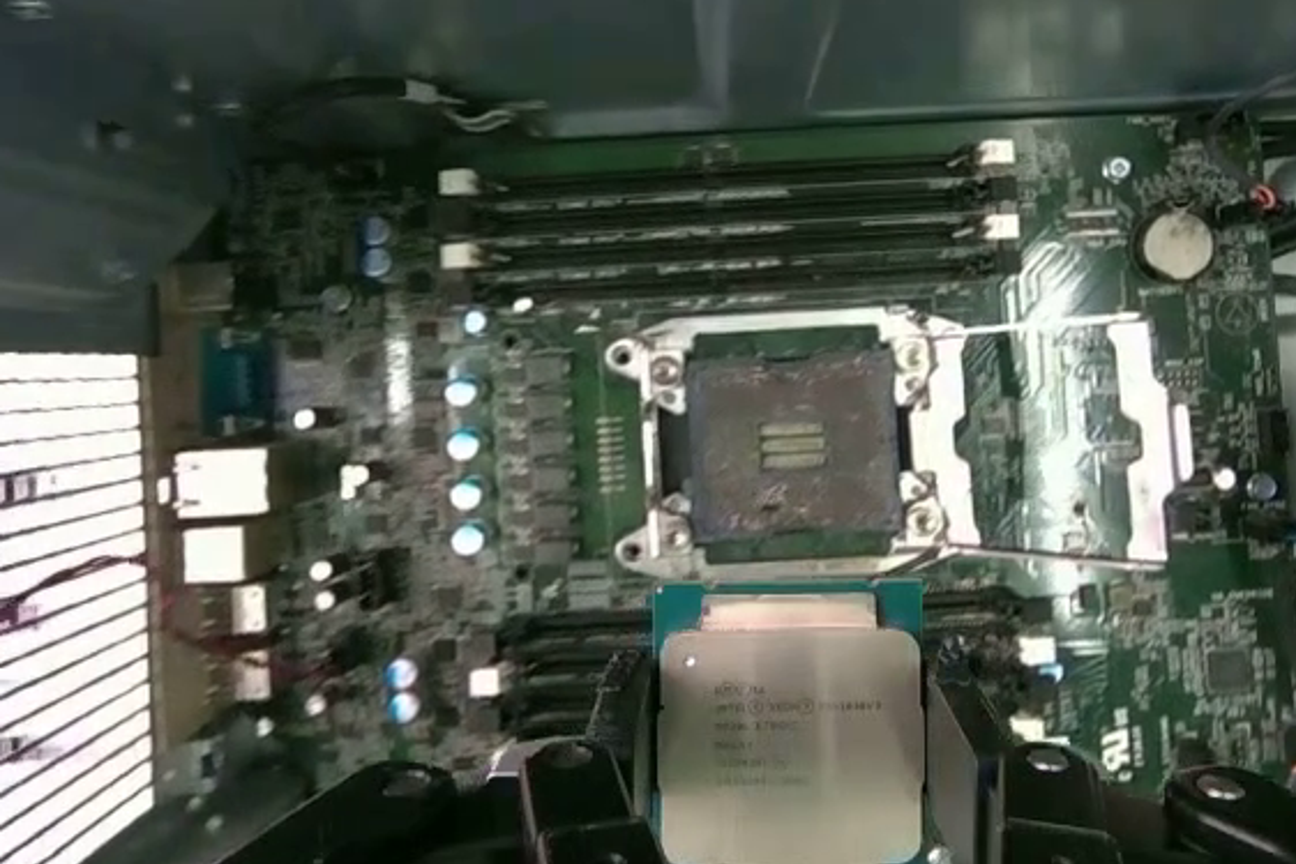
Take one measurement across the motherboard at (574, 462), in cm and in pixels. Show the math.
True size: about 30.4 cm
Edges: (176, 470), (1285, 450)
Size in pixels = sqrt((1285 - 176)^2 + (470 - 450)^2) = 1109 px
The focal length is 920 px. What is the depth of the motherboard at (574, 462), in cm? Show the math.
Distance = focal length * true size / size in pixels = 920 * 30.4 / 1109 = 25.2 cm
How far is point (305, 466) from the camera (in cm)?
25.9
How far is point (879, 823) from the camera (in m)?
0.148
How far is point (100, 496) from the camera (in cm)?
21.0
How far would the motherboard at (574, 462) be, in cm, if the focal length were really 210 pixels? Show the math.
Distance = focal length * true size / size in pixels = 210 * 30.4 / 1109 = 5.8 cm
